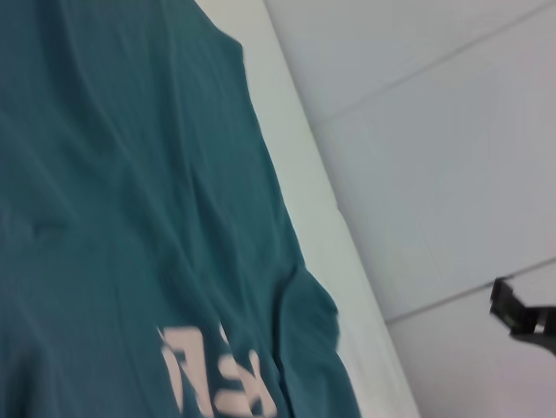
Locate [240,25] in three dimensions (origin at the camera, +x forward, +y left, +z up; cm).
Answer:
(86.9, 5.5, 26.8)

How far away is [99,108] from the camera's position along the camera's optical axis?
34.3cm

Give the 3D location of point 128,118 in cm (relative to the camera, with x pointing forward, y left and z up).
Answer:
(39.6, 10.1, 6.1)

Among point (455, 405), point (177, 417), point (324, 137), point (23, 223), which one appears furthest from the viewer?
point (324, 137)

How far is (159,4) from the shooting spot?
21.77 inches

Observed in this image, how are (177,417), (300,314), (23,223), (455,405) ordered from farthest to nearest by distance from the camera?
(455,405) → (300,314) → (177,417) → (23,223)

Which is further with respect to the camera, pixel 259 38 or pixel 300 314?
pixel 259 38

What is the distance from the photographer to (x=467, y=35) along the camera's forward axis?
0.97 meters

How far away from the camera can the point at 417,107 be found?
3.220ft

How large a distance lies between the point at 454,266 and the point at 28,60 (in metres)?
0.72

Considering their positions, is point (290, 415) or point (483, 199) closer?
point (290, 415)

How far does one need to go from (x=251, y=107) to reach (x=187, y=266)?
382mm

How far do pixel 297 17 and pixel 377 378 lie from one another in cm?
70.1

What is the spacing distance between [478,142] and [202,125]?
551 millimetres

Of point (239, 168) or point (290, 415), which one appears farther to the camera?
point (239, 168)

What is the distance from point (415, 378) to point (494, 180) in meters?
0.32

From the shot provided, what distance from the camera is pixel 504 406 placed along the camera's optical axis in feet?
2.73

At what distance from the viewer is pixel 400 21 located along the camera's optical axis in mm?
1030

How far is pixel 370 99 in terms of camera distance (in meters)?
1.02

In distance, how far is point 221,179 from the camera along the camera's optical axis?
1.660ft

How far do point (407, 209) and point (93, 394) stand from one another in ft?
2.50

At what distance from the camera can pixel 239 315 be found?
0.40 meters

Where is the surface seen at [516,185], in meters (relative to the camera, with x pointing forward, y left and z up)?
(0.888, -0.351, 0.034)
